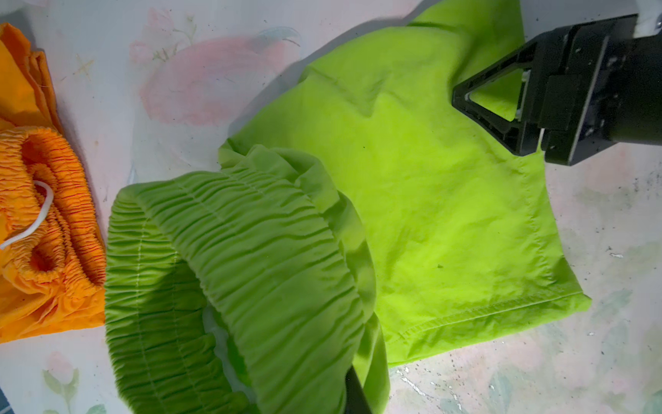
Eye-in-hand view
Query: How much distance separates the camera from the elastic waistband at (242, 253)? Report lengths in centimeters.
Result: Roughly 7.3 cm.
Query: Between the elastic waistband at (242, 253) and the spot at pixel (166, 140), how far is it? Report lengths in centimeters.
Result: Roughly 27.2 cm.
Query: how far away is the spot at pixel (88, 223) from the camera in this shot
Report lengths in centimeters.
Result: Roughly 28.6 cm.
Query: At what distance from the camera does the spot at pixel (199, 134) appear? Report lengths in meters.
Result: Roughly 0.277 m.
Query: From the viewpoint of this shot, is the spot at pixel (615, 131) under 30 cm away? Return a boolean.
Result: True
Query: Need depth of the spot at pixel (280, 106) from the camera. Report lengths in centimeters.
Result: Roughly 25.2 cm.
